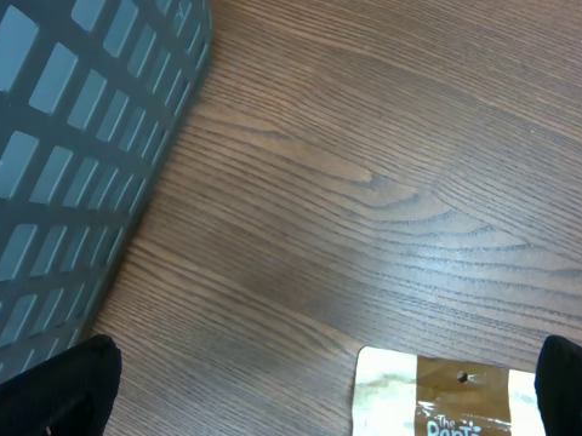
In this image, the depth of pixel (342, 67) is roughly 0.315 meters.
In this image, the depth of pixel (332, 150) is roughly 0.310 meters.
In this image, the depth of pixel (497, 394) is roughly 0.273 meters.
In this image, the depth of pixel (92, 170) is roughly 0.225 meters.
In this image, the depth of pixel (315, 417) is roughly 0.294 meters.
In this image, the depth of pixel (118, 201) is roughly 0.268 meters.
